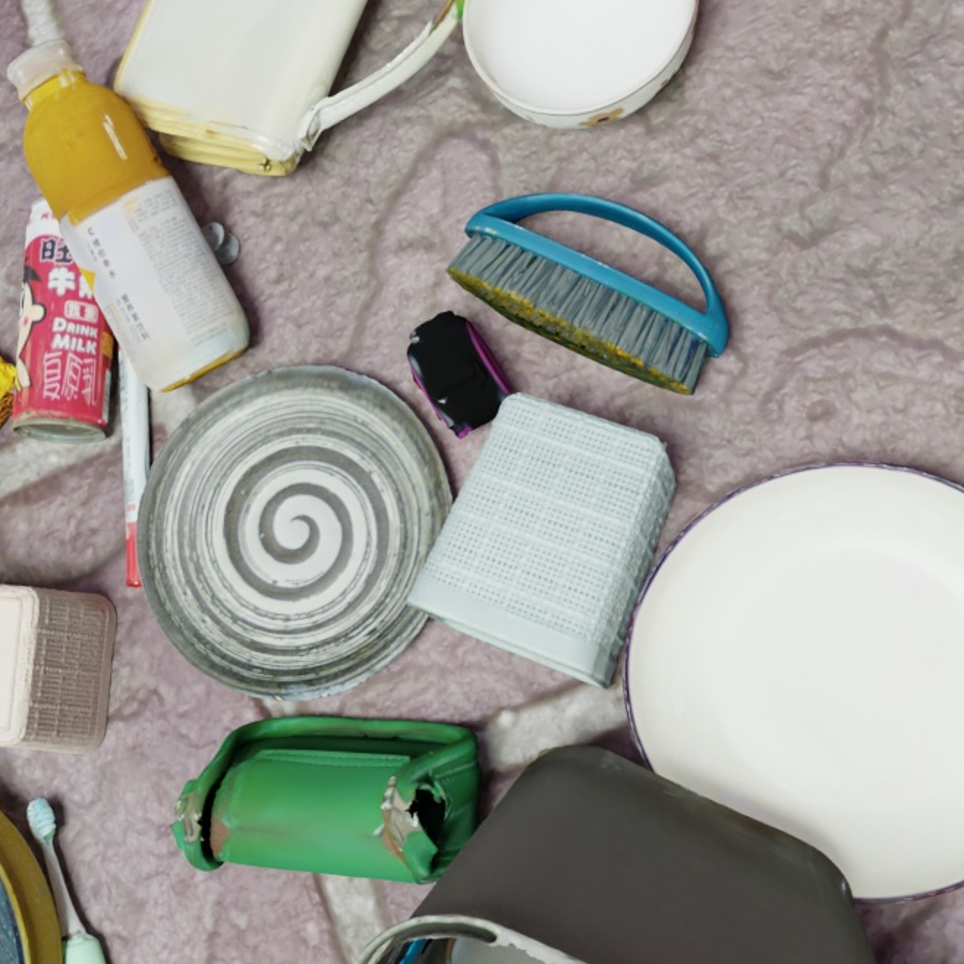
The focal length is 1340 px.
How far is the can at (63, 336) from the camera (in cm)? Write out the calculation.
Edge pixels: (47, 203), (30, 437)
Real size parallel to the image plane ≈ 13.3 cm
Apparent size = √((47 − 30)² + (437 − 203)²) = 235 px
Distance = focal length × real size / apparent size = 1340 × 13.3 / 235 = 75.8 cm
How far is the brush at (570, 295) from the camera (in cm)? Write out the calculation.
Edge pixels: (466, 222), (727, 340)
Real size parallel to the image plane ≈ 14.0 cm
Apparent size = √((727 − 466)² + (340 − 222)²) = 286 px
Distance = focal length × real size / apparent size = 1340 × 14.0 / 286 = 65.6 cm
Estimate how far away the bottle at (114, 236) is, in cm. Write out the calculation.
Edge pixels: (32, 47), (205, 374)
Real size parallel to the image plane ≈ 19.8 cm
Apparent size = √((205 − 32)² + (374 − 47)²) = 370 px
Distance = focal length × real size / apparent size = 1340 × 19.8 / 370 = 71.7 cm
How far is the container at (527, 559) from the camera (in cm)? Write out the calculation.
Edge pixels: (603, 418), (510, 652)
Real size parallel to the image plane ≈ 11.9 cm
Apparent size = √((603 − 510)² + (652 − 418)²) = 252 px
Distance = focal length × real size / apparent size = 1340 × 11.9 / 252 = 63.3 cm
